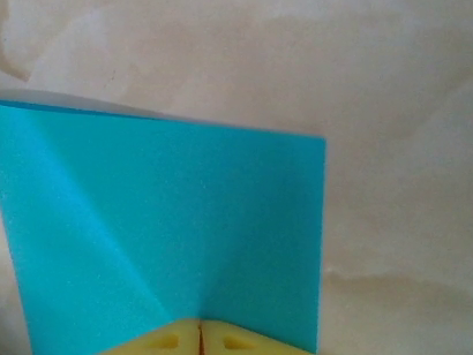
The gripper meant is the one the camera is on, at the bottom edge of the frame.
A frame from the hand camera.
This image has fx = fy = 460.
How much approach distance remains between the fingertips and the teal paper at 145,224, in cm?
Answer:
Counting only the direction the gripper points, the teal paper at 145,224 is ahead of the jaw tips by 1.0 centimetres.
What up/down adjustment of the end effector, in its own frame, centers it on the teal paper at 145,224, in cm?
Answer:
In the wrist camera image, the vertical offset of the teal paper at 145,224 from the gripper's pointing line is 2.3 centimetres up.
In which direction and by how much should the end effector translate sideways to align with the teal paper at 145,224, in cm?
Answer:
Seen from the wrist camera, the teal paper at 145,224 is offset from the fingertips by 1.2 centimetres left.
